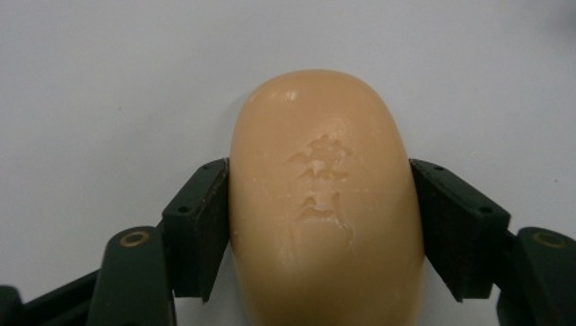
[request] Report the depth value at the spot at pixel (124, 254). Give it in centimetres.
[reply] 6.0
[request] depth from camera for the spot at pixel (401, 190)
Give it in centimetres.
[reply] 8.0
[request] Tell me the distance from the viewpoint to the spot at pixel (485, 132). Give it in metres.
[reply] 0.117
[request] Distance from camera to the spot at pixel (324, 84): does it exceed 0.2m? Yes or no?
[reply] No
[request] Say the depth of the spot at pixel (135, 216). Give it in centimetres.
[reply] 10.7
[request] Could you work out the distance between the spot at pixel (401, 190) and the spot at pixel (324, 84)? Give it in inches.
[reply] 1.5
